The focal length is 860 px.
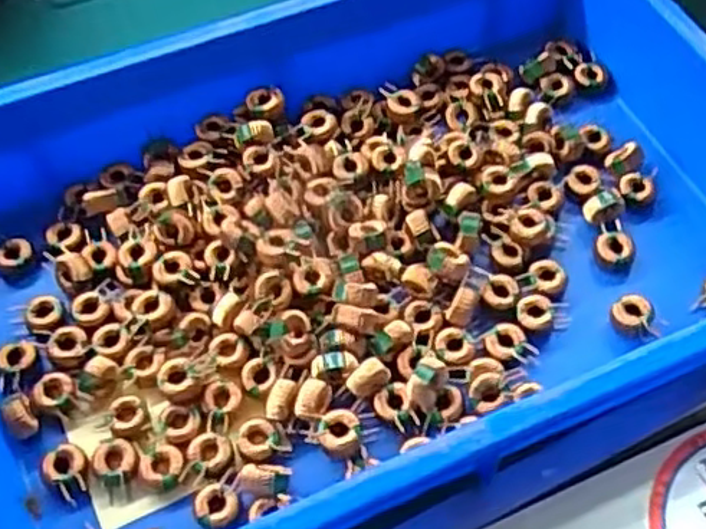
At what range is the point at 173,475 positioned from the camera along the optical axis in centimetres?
41.3

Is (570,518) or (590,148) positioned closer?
(570,518)

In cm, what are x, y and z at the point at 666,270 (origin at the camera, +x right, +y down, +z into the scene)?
(17.3, 0.3, 46.7)

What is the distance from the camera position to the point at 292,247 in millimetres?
454

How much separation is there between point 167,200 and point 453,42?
0.210 meters

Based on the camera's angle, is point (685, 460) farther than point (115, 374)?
No

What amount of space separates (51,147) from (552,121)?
294 millimetres

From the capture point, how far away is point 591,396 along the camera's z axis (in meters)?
0.354

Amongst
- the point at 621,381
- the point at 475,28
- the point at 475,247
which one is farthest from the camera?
the point at 475,28

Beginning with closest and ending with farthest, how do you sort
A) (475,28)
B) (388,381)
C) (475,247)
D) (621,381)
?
(621,381) → (388,381) → (475,247) → (475,28)

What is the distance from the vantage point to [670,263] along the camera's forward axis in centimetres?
46.8

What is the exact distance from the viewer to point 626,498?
36.8cm

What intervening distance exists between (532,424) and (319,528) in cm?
9.5

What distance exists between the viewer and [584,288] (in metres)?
0.470

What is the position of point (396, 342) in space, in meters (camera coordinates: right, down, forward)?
(0.022, 0.040, 0.440)

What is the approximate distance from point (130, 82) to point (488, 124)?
0.692 feet

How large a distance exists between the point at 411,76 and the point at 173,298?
211mm

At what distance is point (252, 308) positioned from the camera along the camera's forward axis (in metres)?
0.444

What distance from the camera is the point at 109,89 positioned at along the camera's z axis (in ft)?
1.579

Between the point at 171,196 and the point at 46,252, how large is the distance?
7.7cm

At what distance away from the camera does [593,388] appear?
35.5cm

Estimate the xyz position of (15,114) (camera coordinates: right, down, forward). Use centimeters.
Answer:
(-18.4, -8.2, 47.4)

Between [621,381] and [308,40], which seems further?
[308,40]
